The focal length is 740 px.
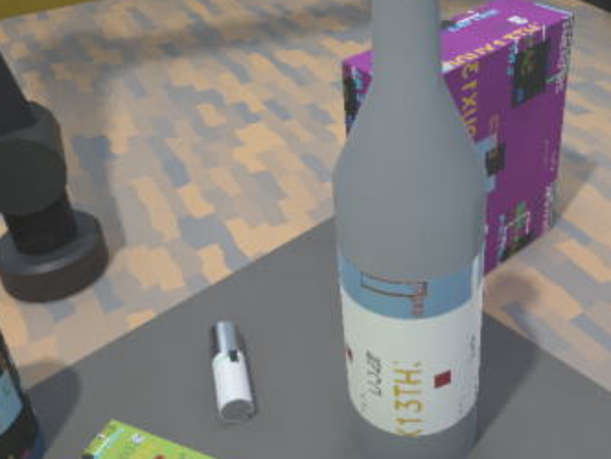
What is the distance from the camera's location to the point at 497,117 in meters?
0.49

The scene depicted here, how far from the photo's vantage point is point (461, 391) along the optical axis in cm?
40.7

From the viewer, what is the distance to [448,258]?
345mm

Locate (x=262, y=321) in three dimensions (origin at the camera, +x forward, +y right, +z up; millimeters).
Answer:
(558, -30, -66)

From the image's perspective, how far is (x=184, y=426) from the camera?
1.611ft

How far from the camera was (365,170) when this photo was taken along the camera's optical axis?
0.33m

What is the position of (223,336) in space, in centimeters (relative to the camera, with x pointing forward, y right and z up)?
(52.0, -5.3, -7.1)

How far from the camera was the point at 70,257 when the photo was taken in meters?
0.59

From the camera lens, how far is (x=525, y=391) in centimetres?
48.0

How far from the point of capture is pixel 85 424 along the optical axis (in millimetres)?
502

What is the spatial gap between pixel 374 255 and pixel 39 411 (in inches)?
11.07

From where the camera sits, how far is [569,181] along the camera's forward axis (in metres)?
0.66

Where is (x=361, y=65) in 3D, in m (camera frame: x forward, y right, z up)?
(0.453, 0.035, 0.102)
